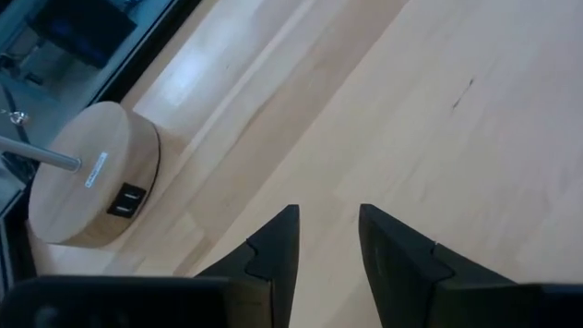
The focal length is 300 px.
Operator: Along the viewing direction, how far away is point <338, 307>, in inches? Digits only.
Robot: 7
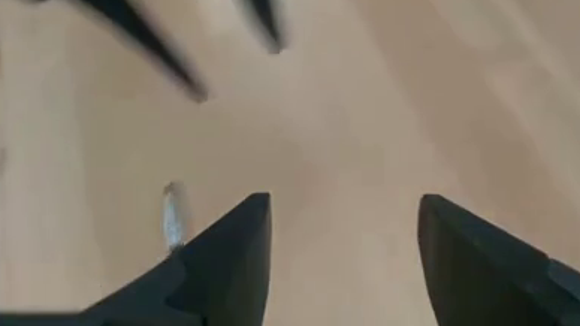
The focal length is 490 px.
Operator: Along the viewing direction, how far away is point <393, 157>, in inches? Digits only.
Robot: 10
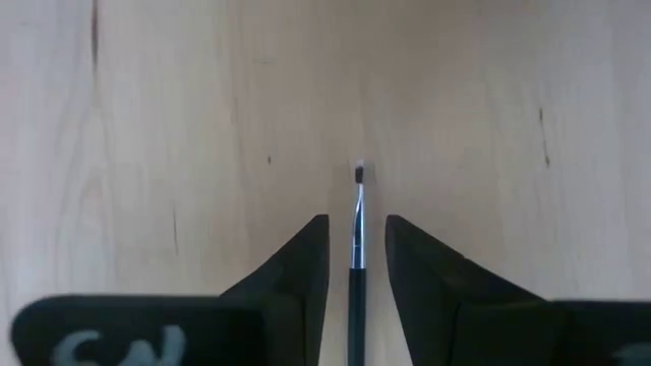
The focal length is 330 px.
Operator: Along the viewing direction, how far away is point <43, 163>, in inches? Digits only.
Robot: 5
